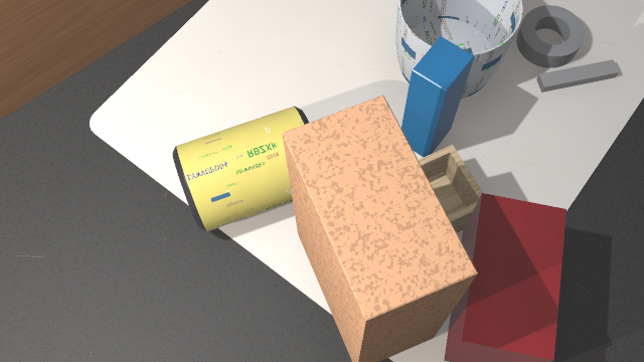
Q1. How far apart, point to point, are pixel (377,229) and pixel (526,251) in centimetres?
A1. 15.3 centimeters

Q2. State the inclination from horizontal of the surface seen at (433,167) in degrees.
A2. 90 deg

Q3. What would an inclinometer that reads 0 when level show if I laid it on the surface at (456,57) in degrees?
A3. 0 deg

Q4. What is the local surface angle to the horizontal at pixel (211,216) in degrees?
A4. 71 deg

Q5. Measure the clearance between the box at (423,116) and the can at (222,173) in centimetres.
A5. 7.9 centimeters

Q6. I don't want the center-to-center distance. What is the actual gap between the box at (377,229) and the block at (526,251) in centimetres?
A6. 1.1 centimeters

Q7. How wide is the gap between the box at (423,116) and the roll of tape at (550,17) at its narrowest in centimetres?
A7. 10.7 centimeters

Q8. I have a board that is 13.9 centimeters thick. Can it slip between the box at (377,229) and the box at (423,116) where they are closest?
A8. no

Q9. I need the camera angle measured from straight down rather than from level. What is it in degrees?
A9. 24 deg

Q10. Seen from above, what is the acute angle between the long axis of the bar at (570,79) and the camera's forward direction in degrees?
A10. 80 deg

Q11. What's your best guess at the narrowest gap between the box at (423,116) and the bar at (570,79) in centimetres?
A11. 9.4 centimeters

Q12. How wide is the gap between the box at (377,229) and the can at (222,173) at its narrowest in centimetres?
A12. 1.8 centimeters

